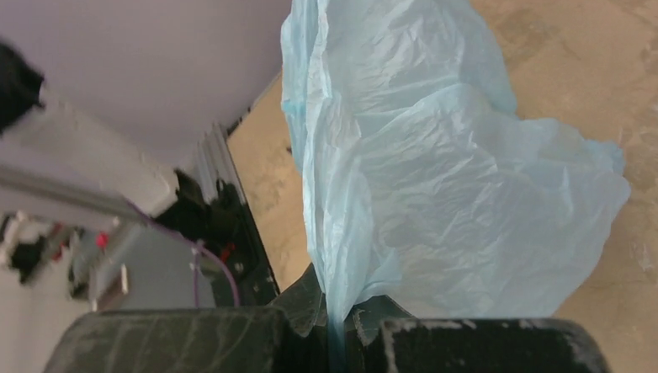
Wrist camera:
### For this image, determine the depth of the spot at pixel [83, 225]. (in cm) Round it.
105 cm

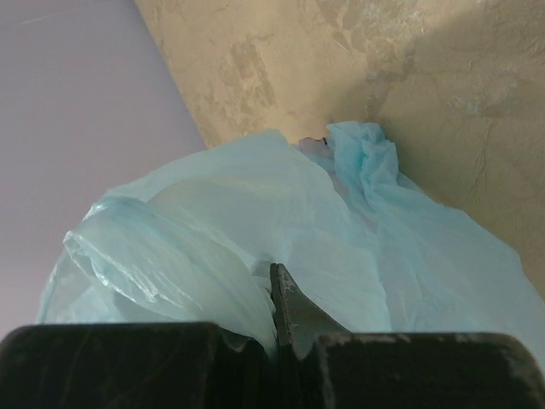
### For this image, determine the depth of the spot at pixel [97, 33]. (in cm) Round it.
74 cm

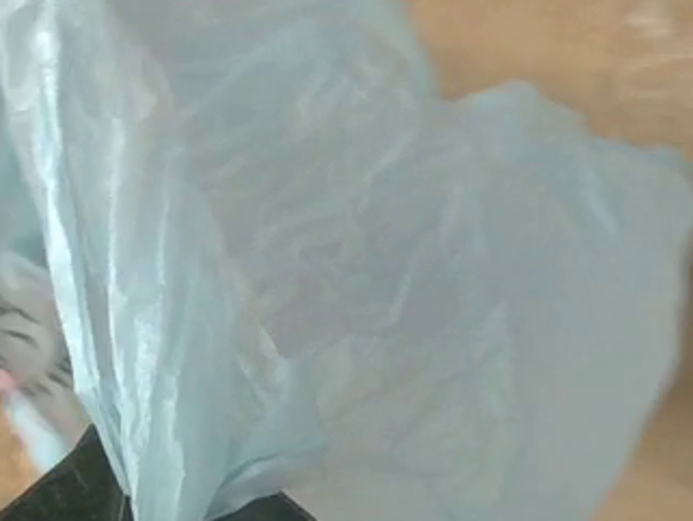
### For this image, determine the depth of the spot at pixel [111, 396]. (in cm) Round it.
11 cm

